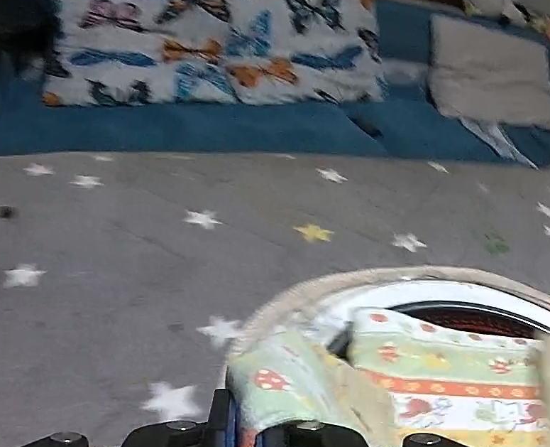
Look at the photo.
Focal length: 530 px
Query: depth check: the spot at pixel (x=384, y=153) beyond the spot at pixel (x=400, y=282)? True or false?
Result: True.
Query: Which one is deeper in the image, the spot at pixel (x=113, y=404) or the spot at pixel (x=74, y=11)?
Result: I'd go with the spot at pixel (x=74, y=11).
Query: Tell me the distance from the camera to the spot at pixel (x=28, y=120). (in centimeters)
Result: The camera is 137cm from the spot at pixel (x=28, y=120).
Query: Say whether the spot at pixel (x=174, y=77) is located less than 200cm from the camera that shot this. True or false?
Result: True.
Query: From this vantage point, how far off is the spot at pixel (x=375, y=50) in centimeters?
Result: The spot at pixel (x=375, y=50) sits about 189cm away.
